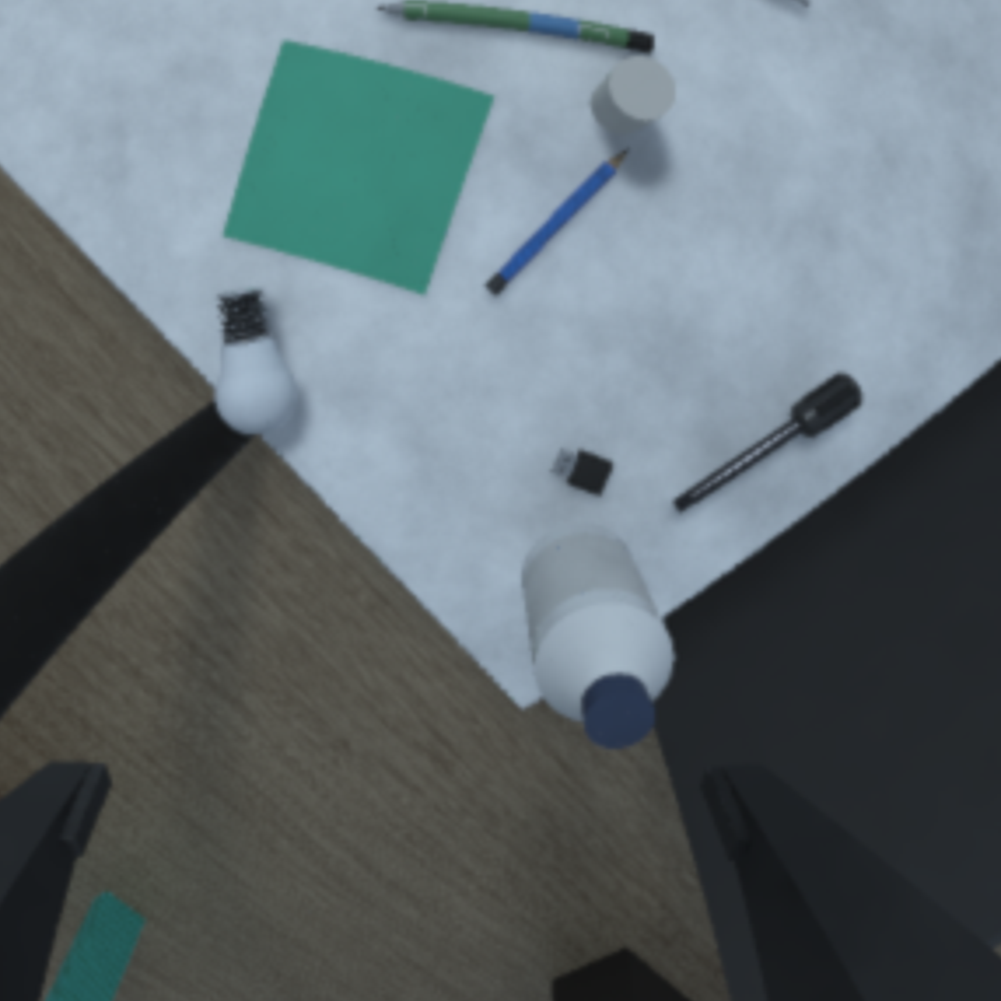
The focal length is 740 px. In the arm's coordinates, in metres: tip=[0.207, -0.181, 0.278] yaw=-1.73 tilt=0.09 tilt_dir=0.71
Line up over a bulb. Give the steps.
Bulb: pixel (250, 369)
Where the gripper would land: (448, 383)
Offset right in the picture ≈ -0.092 m
Offset up in the picture ≈ 0.015 m
Picture right, in the arm's axes = (cos(yaw), sin(yaw)) = (cos(-1.73), sin(-1.73)) = (-0.159, -0.987)
Picture up, in the arm's axes = (-sin(yaw), cos(yaw)) = (0.987, -0.159)
Move = offset right · picture right + offset up · picture up = -0.092 · (-0.159, -0.987) + 0.015 · (0.987, -0.159) = (0.029, 0.088) m
New position = tip + move = (0.207, -0.181) + (0.029, 0.088) = (0.236, -0.093) m
Distance to move = √(0.029² + 0.088²) = 0.093 m
Lined up already (within 0.02 m)? 0.093 ≥ 0.02, so no
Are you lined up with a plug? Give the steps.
Plug: pixel (582, 470)
Where the gripper would land: (448, 383)
Offset right in the picture ≈ 0.071 m
Offset up in the picture ≈ -0.040 m
Picture right, in the arm's axes = (cos(yaw), sin(yaw)) = (cos(-1.73), sin(-1.73)) = (-0.159, -0.987)
Picture up, in the arm's axes = (-sin(yaw), cos(yaw)) = (0.987, -0.159)
Move = offset right · picture right + offset up · picture up = 0.071 · (-0.159, -0.987) + (-0.040) · (0.987, -0.159) = (-0.051, -0.064) m
New position = tip + move = (0.207, -0.181) + (-0.051, -0.064) = (0.156, -0.245) m
Distance to move = √((-0.051)² + (-0.064)²) = 0.082 m
Lined up (within 0.02 m)? 0.082 ≥ 0.02, so no
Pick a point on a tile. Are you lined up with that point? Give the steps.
Tile: pixel (355, 166)
Where the gripper would land: (448, 383)
Offset right in the picture ≈ -0.045 m
Offset up in the picture ≈ 0.112 m
Picture right, in the arm's axes = (cos(yaw), sin(yaw)) = (cos(-1.73), sin(-1.73)) = (-0.159, -0.987)
Picture up, in the arm's axes = (-sin(yaw), cos(yaw)) = (0.987, -0.159)
Move = offset right · picture right + offset up · picture up = -0.045 · (-0.159, -0.987) + 0.112 · (0.987, -0.159) = (0.118, 0.027) m
New position = tip + move = (0.207, -0.181) + (0.118, 0.027) = (0.325, -0.154) m
Distance to move = √(0.118² + 0.027²) = 0.121 m
Lined up (within 0.02 m)? 0.121 ≥ 0.02, so no
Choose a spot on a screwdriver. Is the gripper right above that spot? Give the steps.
Screwdriver: pixel (803, 418)
Where the gripper would land: (448, 383)
Offset right in the picture ≈ 0.186 m
Offset up in the picture ≈ 0.000 m
Picture right, in the arm's axes = (cos(yaw), sin(yaw)) = (cos(-1.73), sin(-1.73)) = (-0.159, -0.987)
Picture up, in the arm's axes = (-sin(yaw), cos(yaw)) = (0.987, -0.159)
Move = offset right · picture right + offset up · picture up = 0.186 · (-0.159, -0.987) + 0.000 · (0.987, -0.159) = (-0.030, -0.184) m
New position = tip + move = (0.207, -0.181) + (-0.030, -0.184) = (0.177, -0.365) m
Distance to move = √((-0.030)² + (-0.184)²) = 0.186 m
Lined up (within 0.02 m)? 0.186 ≥ 0.02, so no
